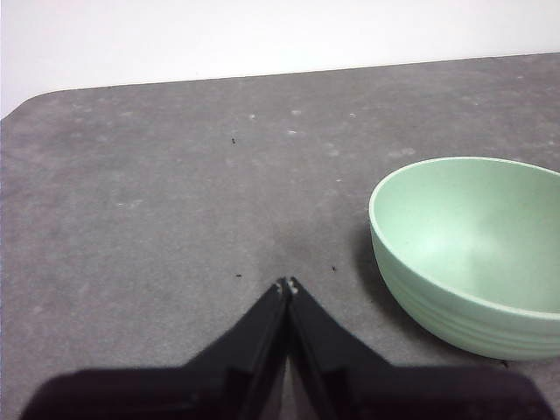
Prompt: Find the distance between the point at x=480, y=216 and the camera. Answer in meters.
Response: 0.299

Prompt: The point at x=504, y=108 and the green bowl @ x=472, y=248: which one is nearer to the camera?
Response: green bowl @ x=472, y=248

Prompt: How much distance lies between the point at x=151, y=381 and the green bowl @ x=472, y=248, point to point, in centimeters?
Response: 29.2

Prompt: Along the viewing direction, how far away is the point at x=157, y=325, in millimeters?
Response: 269

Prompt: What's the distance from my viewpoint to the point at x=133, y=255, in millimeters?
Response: 330

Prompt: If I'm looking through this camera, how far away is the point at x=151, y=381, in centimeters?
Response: 5.5

